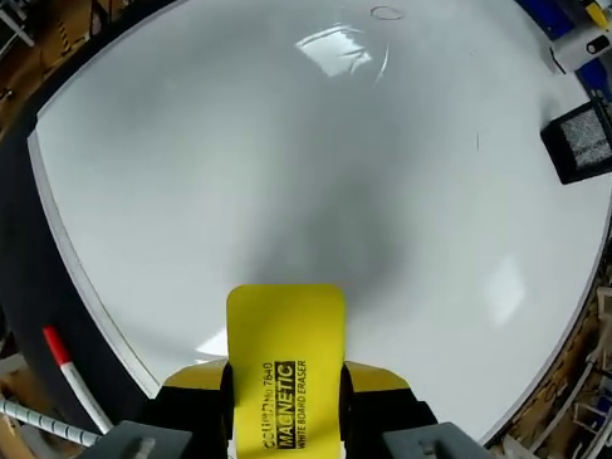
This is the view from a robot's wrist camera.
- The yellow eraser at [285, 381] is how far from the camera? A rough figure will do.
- Approx. 9 cm
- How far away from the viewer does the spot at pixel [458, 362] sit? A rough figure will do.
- Approx. 17 cm
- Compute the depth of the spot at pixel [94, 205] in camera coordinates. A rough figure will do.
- Approx. 16 cm
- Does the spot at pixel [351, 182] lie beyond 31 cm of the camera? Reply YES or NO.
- NO
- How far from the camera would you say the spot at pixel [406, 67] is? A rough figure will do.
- Approx. 19 cm
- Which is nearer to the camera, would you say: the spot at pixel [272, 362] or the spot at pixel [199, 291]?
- The spot at pixel [272, 362]
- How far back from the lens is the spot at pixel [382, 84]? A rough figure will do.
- Approx. 19 cm
